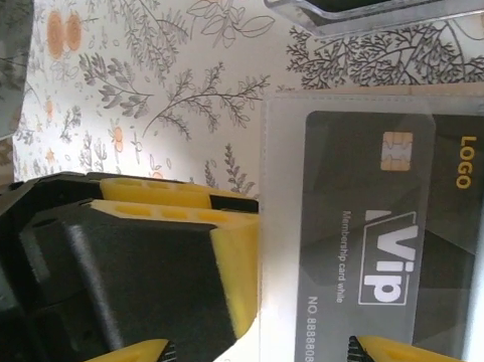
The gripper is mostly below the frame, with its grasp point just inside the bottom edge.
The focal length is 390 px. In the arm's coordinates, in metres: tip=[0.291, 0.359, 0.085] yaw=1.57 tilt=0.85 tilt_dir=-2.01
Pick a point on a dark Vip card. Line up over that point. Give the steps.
Dark Vip card: pixel (369, 161)
Going straight down, the gripper lands at: (337, 318)
Error right in the image ≈ 0.007 m
Error up in the image ≈ 0.046 m
Image right, in the arm's axes = (cos(yaw), sin(yaw)) = (cos(1.57), sin(1.57)) = (0.001, 1.000)
Image up, in the arm's axes = (-sin(yaw), cos(yaw)) = (-1.000, 0.001)
Move = error right × image right + error up × image up = 0.007 × (0.001, 1.000) + 0.046 × (-1.000, 0.001) = (-0.046, 0.007) m
New position = tip + move = (0.291, 0.359) + (-0.046, 0.007) = (0.245, 0.366) m
Length of the move = √((-0.046)² + 0.007²) = 0.047 m
Lined up to begin with (within 0.02 m)? 0.047 ≥ 0.02, so no
